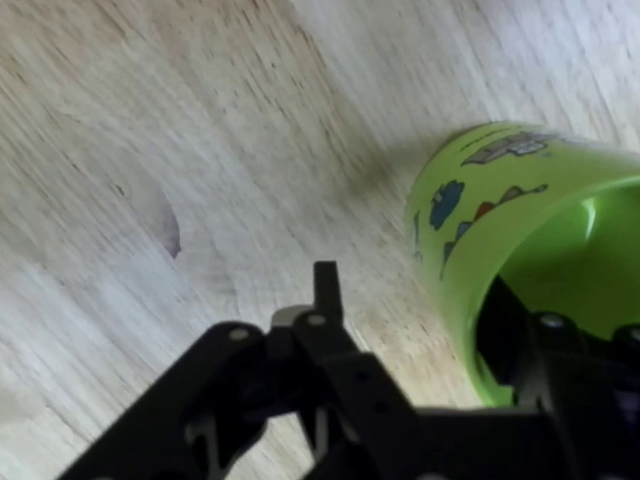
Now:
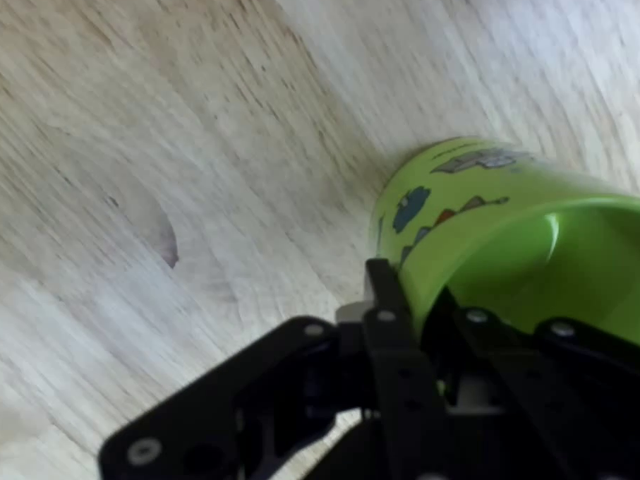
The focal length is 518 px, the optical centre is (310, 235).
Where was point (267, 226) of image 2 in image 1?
[270, 221]
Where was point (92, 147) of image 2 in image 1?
[100, 135]
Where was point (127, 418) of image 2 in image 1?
[122, 405]
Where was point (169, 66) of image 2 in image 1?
[181, 58]
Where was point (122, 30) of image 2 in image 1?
[136, 21]
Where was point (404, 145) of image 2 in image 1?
[408, 147]
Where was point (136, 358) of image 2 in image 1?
[134, 346]
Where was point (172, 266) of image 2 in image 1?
[174, 256]
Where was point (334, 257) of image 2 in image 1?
[335, 255]
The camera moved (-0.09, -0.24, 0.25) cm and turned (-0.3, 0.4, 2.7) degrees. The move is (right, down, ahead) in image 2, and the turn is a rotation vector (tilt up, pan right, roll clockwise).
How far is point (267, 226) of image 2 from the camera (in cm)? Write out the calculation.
In image 1: (270, 221)
Lens distortion: small
With the camera's turn undone = (270, 221) rotated by (0.3, -0.4, -2.7) degrees = (266, 220)
Disparity in y = 220 - 226 = -6 px, too small to triangulate
Estimated depth ≈ 22.3 cm
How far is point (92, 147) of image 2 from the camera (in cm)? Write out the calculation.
In image 1: (100, 135)
Lens distortion: small
With the camera's turn undone = (100, 135) rotated by (0.3, -0.4, -2.7) degrees = (91, 142)
Disparity in y = 142 - 147 = -5 px, too small to triangulate
Estimated depth ≈ 20.9 cm
